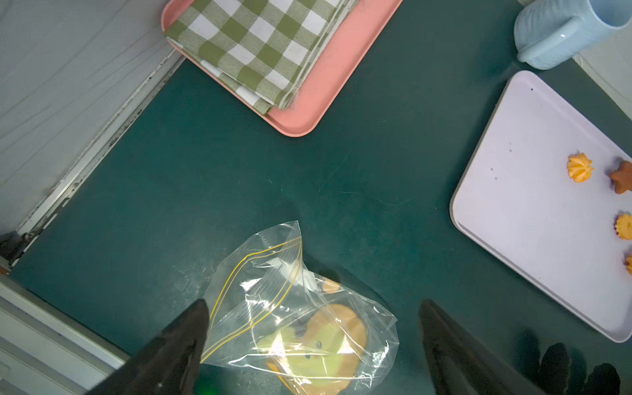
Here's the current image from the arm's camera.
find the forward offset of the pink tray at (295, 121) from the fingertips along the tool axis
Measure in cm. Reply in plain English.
Around 23.5 cm to go.

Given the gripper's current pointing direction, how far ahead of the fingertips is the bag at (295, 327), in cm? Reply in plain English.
Something like 10.8 cm.

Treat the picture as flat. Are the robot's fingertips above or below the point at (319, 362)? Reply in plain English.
The robot's fingertips appear above the point at (319, 362) in the picture.

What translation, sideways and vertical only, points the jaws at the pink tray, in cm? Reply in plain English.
2.3 cm left and 3.3 cm up.

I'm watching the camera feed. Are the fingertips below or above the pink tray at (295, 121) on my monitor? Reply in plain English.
The fingertips appear below the pink tray at (295, 121) in the picture.

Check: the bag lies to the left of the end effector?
Yes.

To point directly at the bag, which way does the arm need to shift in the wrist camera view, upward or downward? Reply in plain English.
Down, in the image.

